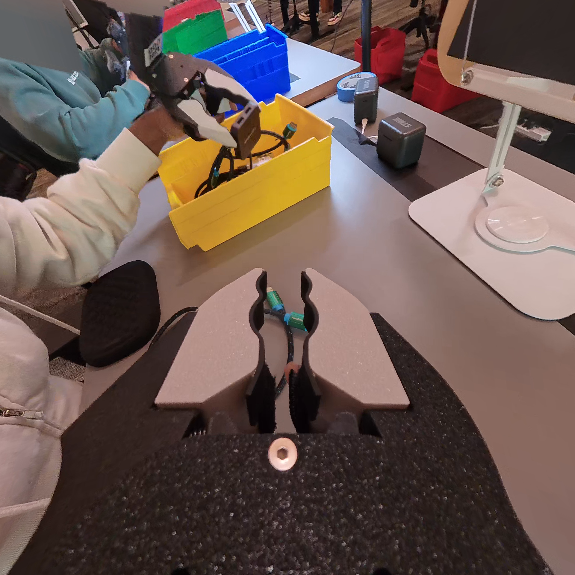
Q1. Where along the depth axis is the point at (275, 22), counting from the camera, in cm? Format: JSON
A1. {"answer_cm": 373.2}

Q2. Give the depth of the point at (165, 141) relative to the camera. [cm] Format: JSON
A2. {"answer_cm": 41.1}

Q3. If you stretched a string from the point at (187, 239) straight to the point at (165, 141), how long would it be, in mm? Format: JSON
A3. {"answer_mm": 177}

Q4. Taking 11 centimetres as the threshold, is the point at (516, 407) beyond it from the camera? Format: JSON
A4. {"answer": true}

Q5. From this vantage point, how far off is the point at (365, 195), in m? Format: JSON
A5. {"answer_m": 0.417}

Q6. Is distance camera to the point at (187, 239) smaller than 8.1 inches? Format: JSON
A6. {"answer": false}

